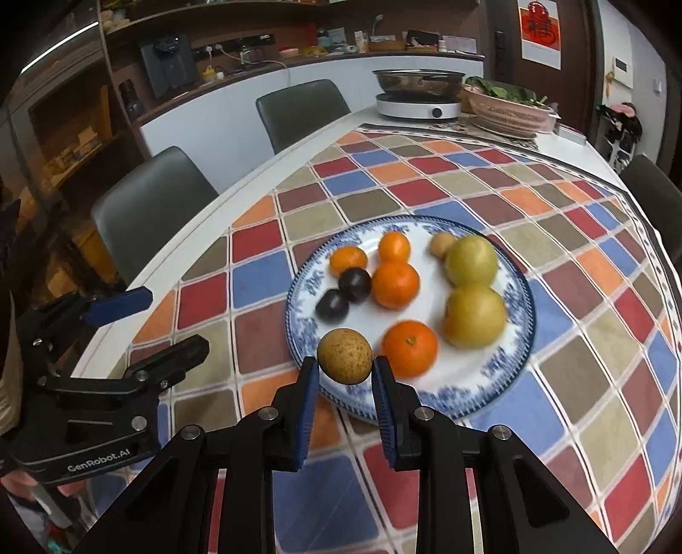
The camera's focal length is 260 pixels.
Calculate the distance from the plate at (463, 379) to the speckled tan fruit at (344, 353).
10.5cm
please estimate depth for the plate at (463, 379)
16.5cm
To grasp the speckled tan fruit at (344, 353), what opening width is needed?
2.5cm
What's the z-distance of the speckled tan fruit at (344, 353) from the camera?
11.2cm
